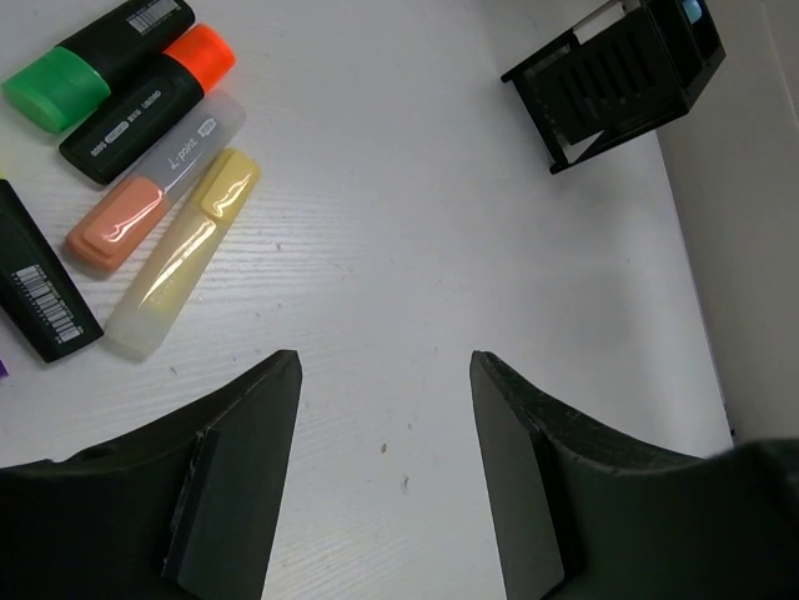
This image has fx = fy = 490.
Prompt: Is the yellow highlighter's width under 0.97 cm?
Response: no

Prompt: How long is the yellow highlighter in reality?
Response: Maybe 11.6 cm.

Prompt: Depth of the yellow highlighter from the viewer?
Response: That's 22.6 cm.

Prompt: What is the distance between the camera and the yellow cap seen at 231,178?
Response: I'd say 25.4 cm.

